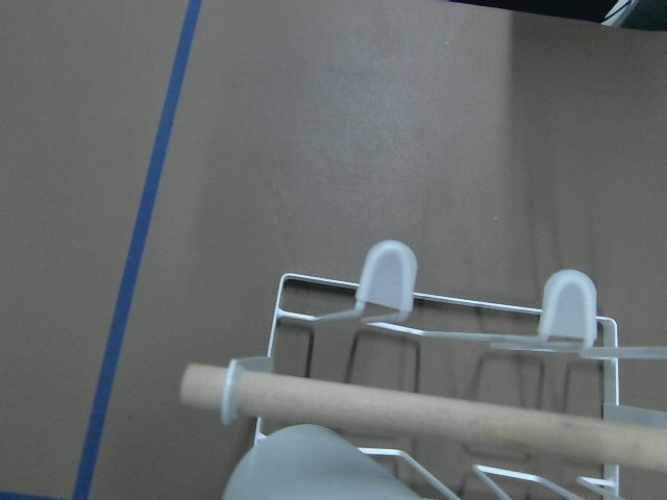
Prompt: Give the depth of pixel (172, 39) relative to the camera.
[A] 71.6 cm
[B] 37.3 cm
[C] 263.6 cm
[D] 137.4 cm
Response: [B] 37.3 cm

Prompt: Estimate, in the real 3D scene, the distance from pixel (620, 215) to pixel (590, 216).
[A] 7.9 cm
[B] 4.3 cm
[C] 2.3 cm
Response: [C] 2.3 cm

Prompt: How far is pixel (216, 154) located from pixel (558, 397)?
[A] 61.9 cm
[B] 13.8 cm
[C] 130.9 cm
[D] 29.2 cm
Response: [D] 29.2 cm

